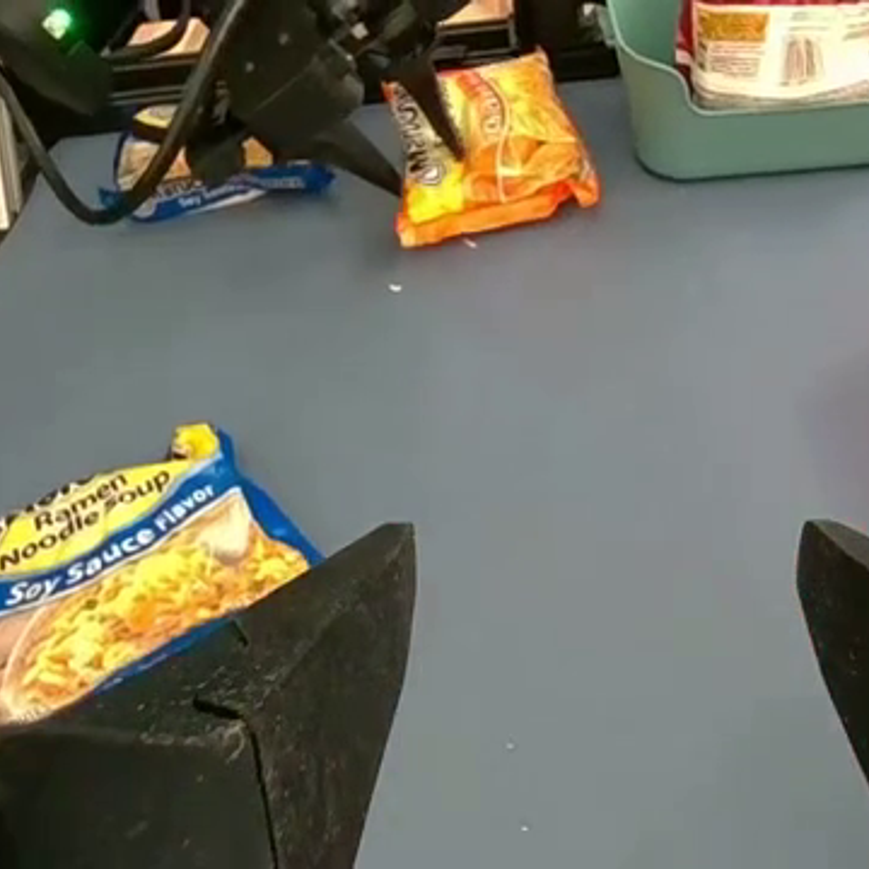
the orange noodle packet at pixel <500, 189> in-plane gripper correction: Left by 4.0 cm / up by 2.8 cm
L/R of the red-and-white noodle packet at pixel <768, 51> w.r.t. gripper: Right
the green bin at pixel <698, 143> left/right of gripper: Right
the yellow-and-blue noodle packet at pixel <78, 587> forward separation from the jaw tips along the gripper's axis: 14.2 cm
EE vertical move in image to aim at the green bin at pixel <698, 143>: Up
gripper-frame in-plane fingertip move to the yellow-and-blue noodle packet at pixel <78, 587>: Left by 17.7 cm / down by 9.2 cm
